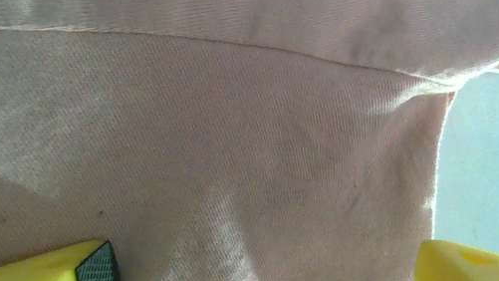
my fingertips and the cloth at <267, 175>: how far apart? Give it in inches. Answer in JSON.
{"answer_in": 0.8}

